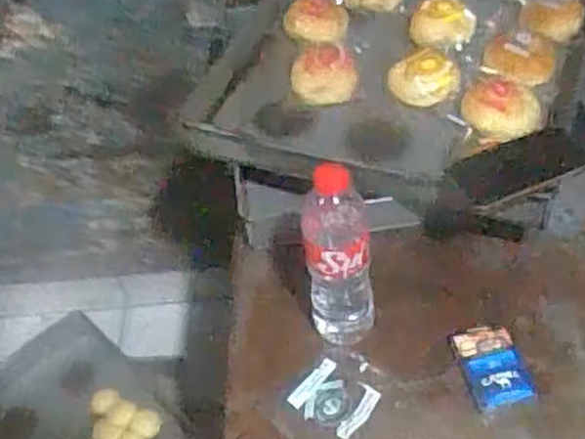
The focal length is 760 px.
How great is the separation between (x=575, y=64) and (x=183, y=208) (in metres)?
0.844

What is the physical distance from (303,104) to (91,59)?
0.546 m

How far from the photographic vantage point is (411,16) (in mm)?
1072

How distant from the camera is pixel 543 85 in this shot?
101.1 centimetres

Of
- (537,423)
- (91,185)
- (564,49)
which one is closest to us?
(537,423)

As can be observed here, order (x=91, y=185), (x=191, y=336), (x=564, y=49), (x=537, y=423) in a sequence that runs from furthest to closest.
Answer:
(x=191, y=336)
(x=91, y=185)
(x=564, y=49)
(x=537, y=423)

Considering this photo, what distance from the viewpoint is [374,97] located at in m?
1.012

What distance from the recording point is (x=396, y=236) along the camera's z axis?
90.9cm

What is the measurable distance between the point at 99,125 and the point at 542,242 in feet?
3.094

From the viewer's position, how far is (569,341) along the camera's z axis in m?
0.821

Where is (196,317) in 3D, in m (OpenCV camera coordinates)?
(-0.231, 0.238, 1.868)

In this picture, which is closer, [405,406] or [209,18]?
[405,406]

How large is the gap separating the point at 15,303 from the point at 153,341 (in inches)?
13.14

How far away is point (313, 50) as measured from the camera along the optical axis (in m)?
1.114

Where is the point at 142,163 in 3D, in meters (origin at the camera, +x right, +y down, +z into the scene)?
(-0.298, -0.110, 1.554)

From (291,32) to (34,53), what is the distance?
526 mm

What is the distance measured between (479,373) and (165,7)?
0.875 m

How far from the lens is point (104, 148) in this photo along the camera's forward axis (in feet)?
5.113

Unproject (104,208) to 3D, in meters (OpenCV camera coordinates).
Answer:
(-0.406, -0.022, 1.689)

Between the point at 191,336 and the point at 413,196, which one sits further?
the point at 191,336

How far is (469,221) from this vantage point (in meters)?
0.879

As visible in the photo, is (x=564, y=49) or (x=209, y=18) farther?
(x=209, y=18)

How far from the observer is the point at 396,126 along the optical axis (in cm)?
98.7
